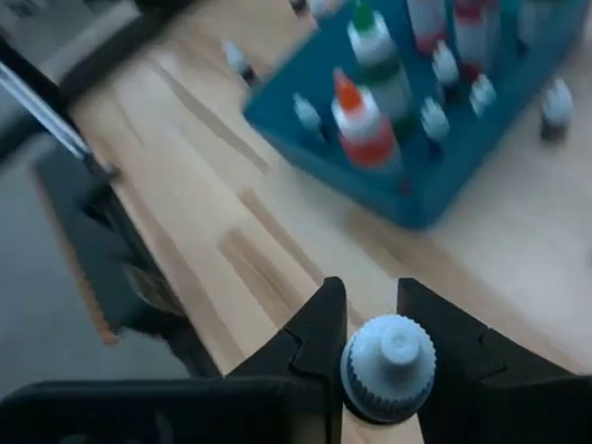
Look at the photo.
I want to know how far the spot at (x=106, y=72) is from the camera. (Unit: centimeters) Format: JSON
Answer: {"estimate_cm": 62.2}
How far is the spot at (x=415, y=275) from me, looking through this camera, in centimeters? Format: JSON
Answer: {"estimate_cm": 28.0}
What's the distance from my viewpoint to the spot at (x=354, y=387), in centimeters? Format: JSON
Answer: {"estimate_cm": 7.0}
Quick one: depth of the spot at (x=416, y=306), in centimeters? Format: JSON
Answer: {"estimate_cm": 8.5}
